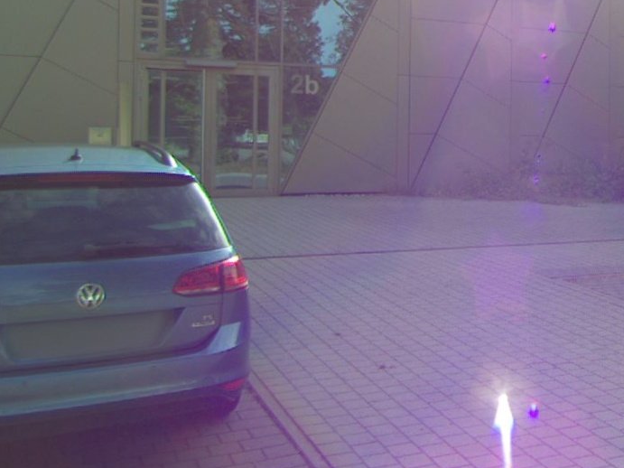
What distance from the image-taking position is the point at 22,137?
57.2 ft

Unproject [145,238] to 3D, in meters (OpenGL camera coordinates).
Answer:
(-0.72, 0.00, -4.43)

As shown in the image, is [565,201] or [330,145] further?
[330,145]

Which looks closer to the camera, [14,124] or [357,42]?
[14,124]

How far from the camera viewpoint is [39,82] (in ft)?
57.1

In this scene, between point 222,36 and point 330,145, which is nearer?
point 330,145

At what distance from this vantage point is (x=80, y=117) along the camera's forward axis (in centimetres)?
1765

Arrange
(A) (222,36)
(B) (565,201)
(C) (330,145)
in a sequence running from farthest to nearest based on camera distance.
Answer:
1. (A) (222,36)
2. (C) (330,145)
3. (B) (565,201)

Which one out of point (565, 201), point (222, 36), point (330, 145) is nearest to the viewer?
point (565, 201)

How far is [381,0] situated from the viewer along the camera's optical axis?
62.0 ft

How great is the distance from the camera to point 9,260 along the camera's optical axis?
13.9 feet

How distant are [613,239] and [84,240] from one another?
8.87 metres

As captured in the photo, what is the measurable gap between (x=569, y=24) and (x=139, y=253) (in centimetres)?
1788

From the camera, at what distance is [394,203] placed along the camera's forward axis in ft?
52.4

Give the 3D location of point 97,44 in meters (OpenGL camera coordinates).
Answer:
(-3.80, 3.38, -17.56)

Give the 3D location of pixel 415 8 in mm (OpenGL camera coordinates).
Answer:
(2216, 4690, -19142)

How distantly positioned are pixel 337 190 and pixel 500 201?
3695 mm

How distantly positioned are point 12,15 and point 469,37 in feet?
29.2

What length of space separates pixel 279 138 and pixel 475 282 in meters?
10.4

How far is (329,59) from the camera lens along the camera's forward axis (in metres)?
18.7

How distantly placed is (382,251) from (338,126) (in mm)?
8393

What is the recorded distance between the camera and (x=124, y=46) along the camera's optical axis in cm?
1772

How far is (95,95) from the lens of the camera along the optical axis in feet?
58.0
